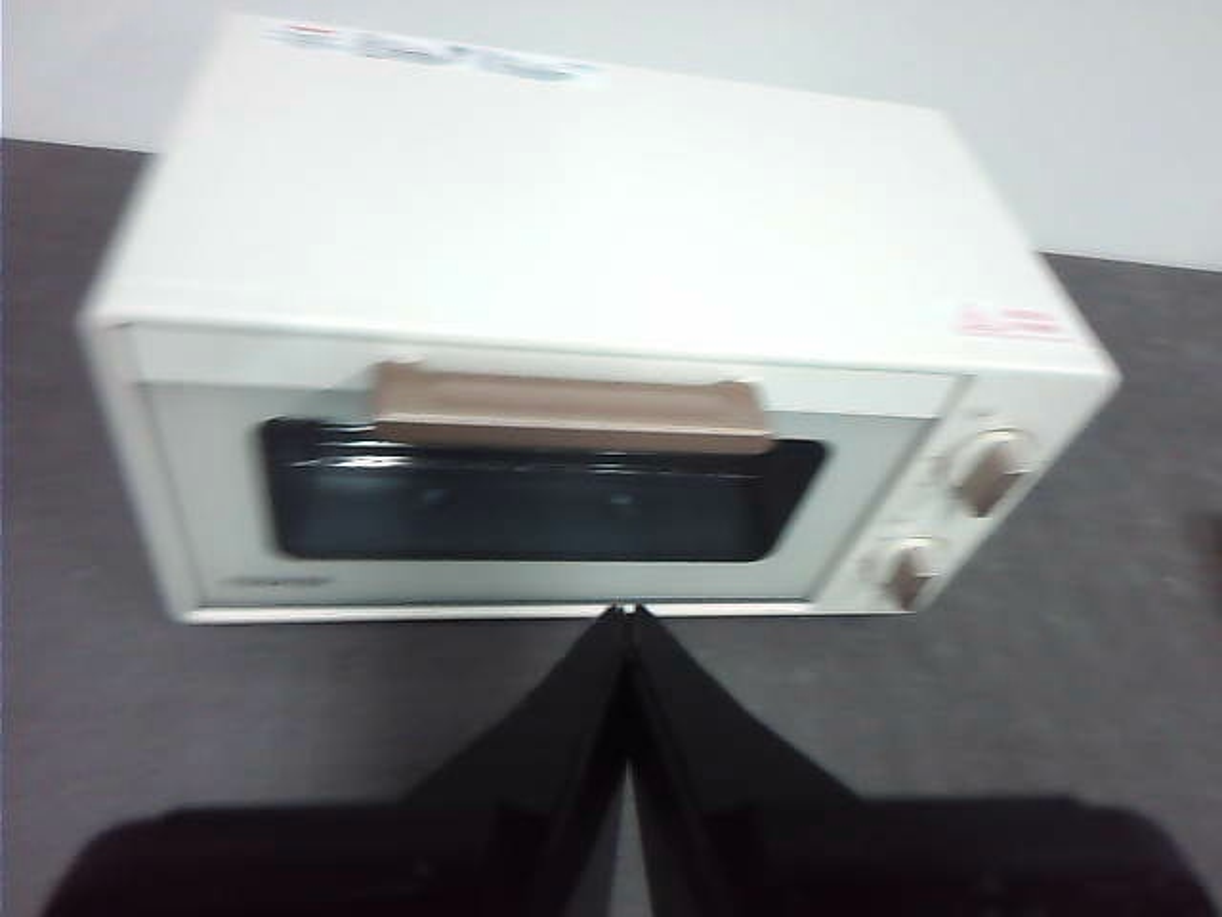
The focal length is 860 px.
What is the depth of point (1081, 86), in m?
0.693
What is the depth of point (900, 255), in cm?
36.6
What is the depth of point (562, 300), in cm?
30.8
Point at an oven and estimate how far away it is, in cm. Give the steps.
Pixel: (575, 344)
Edge pixels: (83, 319), (1081, 319)
Span in pixels = 1081 − 83 = 998 px
Physical span ≈ 36.0 cm
Depth = focal length × physical span ÷ span in pixels = 860 × 36.0 ÷ 998 = 31.0 cm
